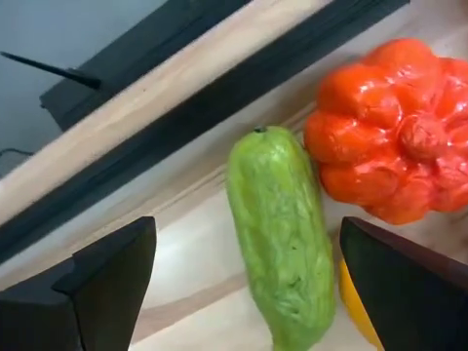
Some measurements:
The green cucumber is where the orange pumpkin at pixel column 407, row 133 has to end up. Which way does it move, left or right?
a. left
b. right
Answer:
a
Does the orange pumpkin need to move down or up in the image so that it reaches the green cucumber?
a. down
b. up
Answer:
a
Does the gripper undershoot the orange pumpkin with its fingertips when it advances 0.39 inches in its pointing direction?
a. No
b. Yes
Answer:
b
